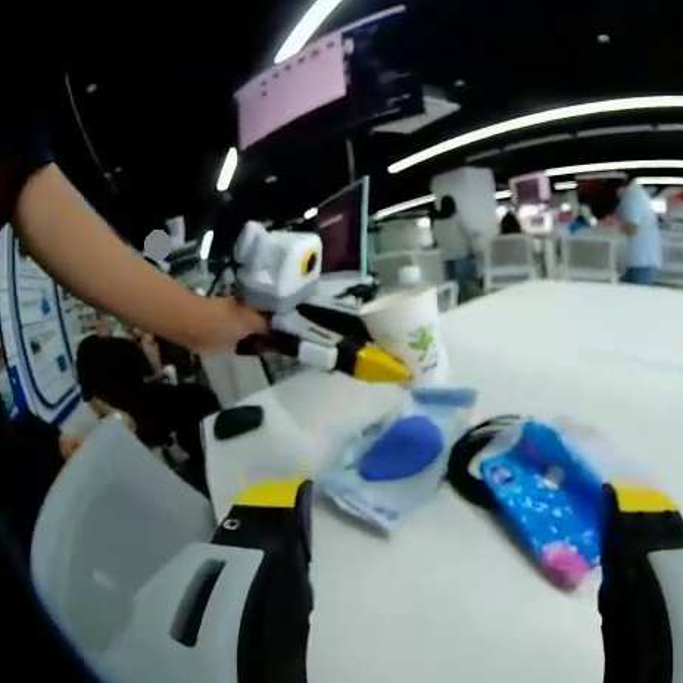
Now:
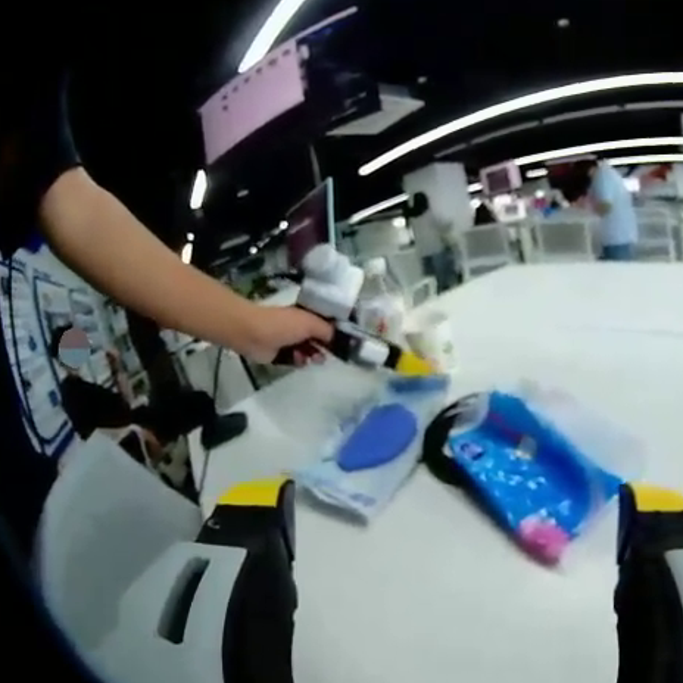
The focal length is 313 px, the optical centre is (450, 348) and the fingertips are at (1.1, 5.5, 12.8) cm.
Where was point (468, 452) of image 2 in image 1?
[498, 476]
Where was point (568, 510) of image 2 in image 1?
[590, 540]
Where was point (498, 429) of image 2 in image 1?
[529, 456]
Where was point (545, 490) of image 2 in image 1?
[570, 520]
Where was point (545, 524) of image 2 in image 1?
[567, 552]
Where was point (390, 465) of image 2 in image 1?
[414, 480]
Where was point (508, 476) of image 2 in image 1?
[535, 503]
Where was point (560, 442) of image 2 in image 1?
[588, 475]
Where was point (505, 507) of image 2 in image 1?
[531, 533]
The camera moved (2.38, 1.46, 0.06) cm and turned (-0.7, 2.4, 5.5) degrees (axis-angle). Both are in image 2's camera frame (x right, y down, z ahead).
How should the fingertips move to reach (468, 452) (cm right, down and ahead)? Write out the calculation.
Match in image 1: (498, 476)
Lens distortion: too large to triangulate
Depth ≈ 23.6 cm
Right of the camera ≈ 1.4 cm
Down from the camera ≈ 8.2 cm
Offset = (right, down, depth) - fingertips = (1.4, 8.2, 23.6) - (1.1, 5.5, 12.8) = (0.3, 2.7, 10.8) cm
Between the fingers? no
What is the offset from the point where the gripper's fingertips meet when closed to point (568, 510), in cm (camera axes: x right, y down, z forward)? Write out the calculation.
Match in image 1: (590, 540)
Lens distortion: too large to triangulate
Depth ≈ 17.4 cm
Right of the camera ≈ 7.7 cm
Down from the camera ≈ 10.6 cm
Offset = (right, down, depth) - fingertips = (7.7, 10.6, 17.4) - (1.1, 5.5, 12.8) = (6.6, 5.1, 4.6) cm
Between the fingers? no
